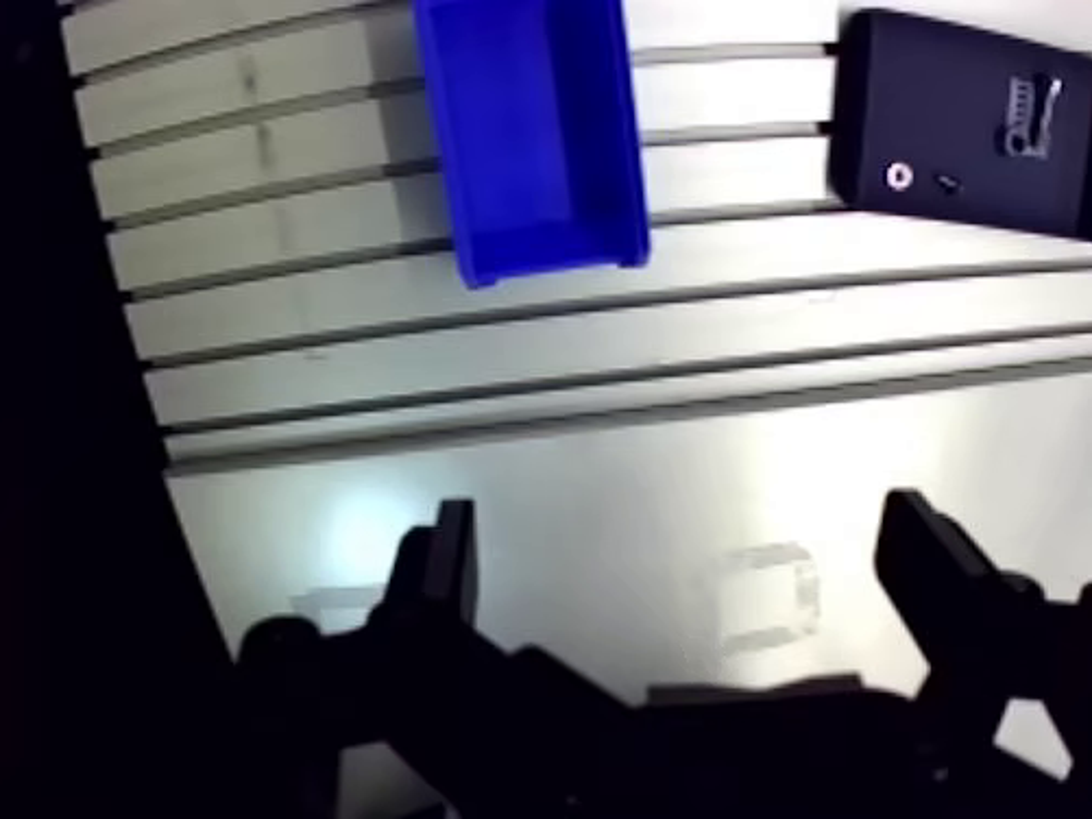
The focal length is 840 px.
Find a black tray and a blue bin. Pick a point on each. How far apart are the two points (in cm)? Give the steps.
Black tray: at (984, 123), depth: about 45.9 cm
Blue bin: at (526, 125), depth: about 46.9 cm
Offset in the image plane: about 29.6 cm
Depth offset = 46.9 - 45.9 = 1.0 cm
Total distance = sqrt(offset in the image plane^2 + depth offset^2) = sqrt(29.6^2 + 1.0^2) = 29.6 cm
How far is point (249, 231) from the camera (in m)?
0.493
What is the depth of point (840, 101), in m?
0.459
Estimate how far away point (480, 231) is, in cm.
49.4
